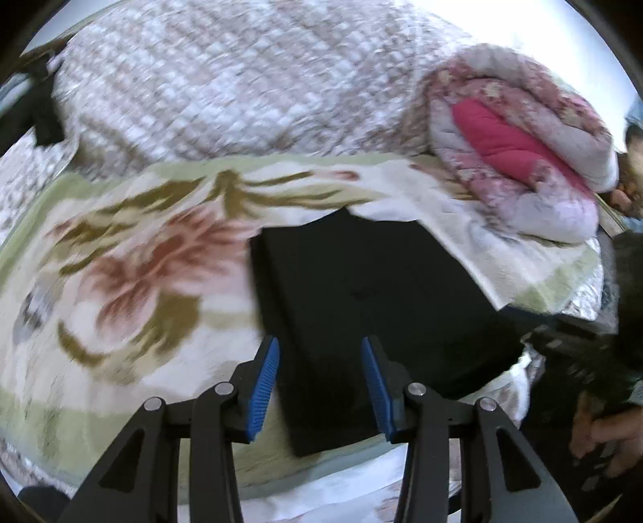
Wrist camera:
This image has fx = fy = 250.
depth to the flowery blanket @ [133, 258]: 23.3 cm.
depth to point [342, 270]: 20.2 cm.
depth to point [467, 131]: 41.0 cm.
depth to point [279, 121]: 41.2 cm.
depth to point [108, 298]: 18.9 cm.
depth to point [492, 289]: 25.0 cm.
